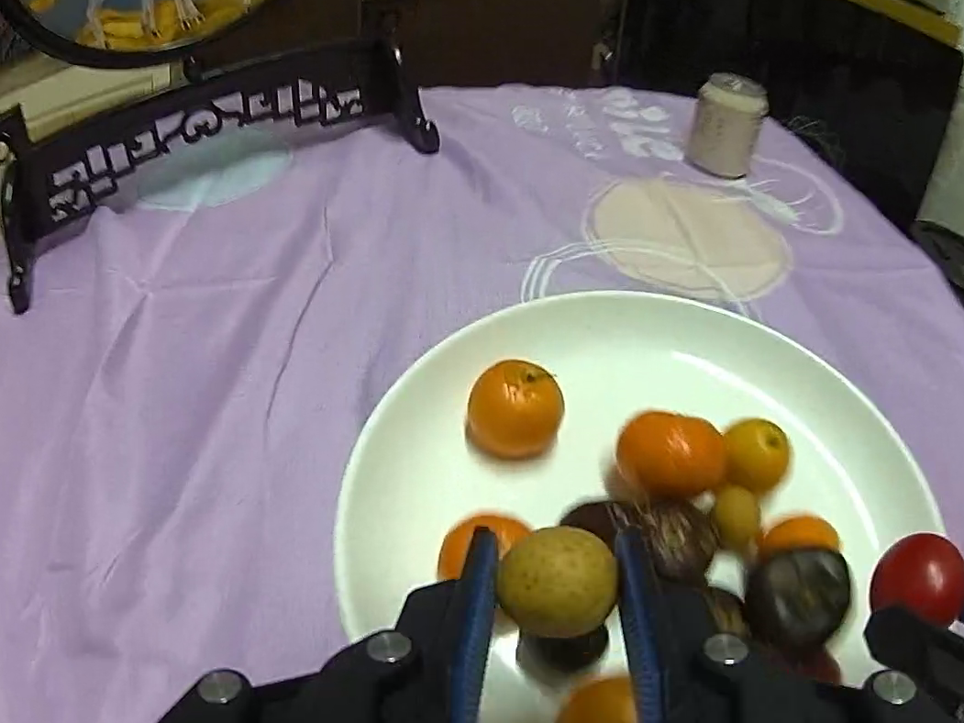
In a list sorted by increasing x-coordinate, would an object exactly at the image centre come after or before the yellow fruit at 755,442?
before
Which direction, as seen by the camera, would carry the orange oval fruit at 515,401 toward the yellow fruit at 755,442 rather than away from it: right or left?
right
